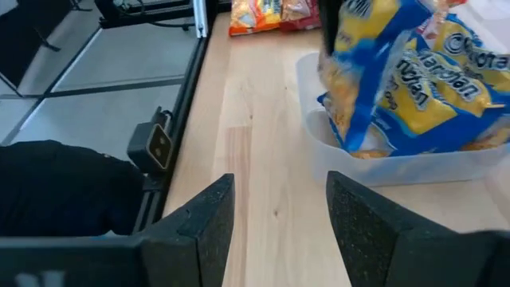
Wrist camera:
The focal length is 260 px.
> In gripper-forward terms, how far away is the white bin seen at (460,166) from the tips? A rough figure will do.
12 centimeters
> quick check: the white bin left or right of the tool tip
right
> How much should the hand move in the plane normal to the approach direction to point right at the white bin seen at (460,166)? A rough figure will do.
right 18 centimeters; down 5 centimeters
